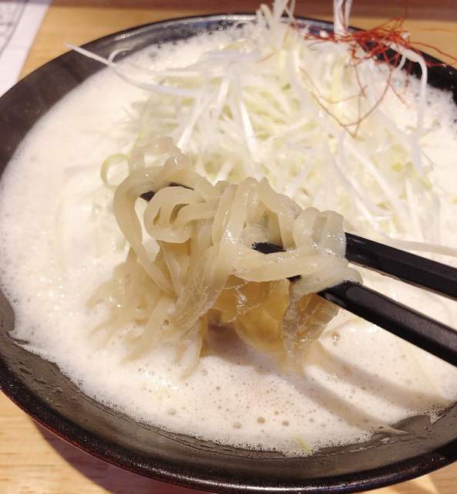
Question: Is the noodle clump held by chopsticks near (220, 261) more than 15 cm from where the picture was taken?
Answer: Yes

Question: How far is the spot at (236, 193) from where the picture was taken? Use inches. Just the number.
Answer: 10.3

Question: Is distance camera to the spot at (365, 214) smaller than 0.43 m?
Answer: Yes

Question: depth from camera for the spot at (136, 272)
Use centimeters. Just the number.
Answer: 29.9

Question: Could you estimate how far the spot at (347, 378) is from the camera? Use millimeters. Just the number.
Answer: 299

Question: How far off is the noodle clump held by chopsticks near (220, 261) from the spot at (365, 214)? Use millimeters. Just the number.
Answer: 104

